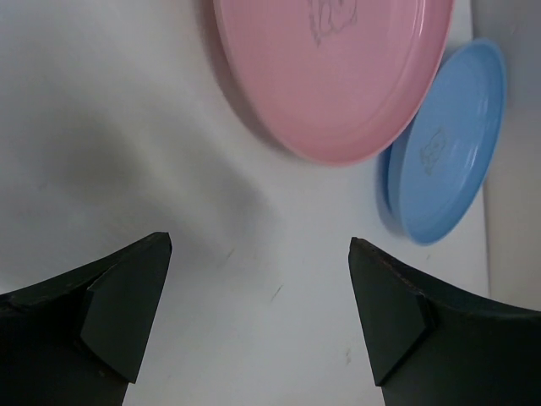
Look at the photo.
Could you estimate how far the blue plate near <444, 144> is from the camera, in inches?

Roughly 14 inches.

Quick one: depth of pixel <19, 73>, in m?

It's roughly 0.12 metres from the lens.

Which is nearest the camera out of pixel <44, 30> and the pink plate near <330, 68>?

That's pixel <44, 30>.

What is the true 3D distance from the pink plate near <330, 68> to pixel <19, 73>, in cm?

roughly 17 centimetres

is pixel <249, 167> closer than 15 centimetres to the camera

No

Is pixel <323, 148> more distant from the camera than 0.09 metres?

Yes

